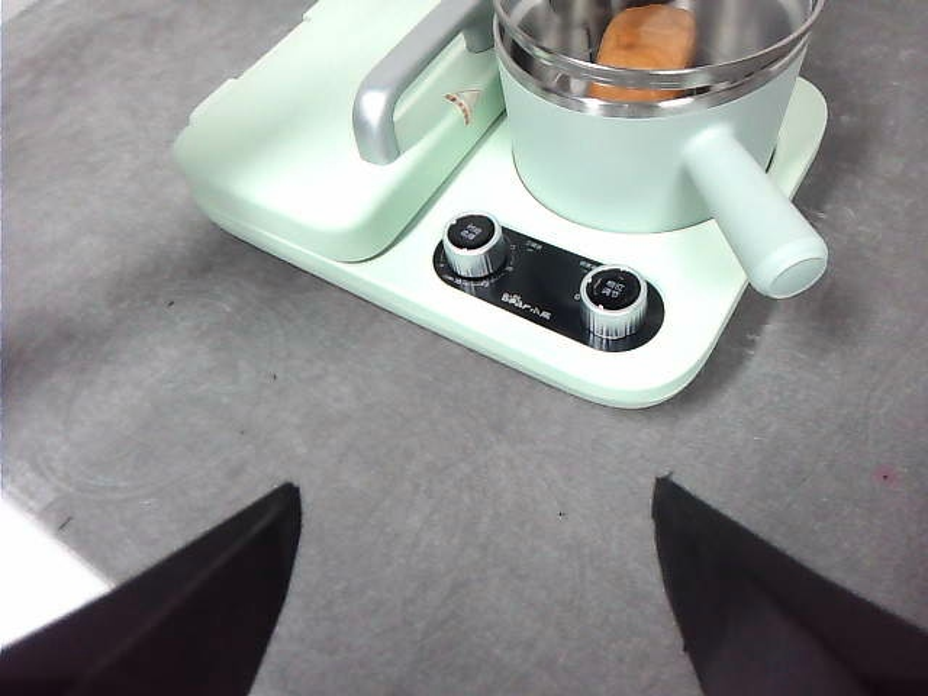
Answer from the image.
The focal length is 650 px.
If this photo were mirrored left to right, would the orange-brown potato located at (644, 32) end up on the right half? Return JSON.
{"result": "no"}
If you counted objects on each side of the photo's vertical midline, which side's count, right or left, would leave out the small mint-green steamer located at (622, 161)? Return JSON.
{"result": "left"}
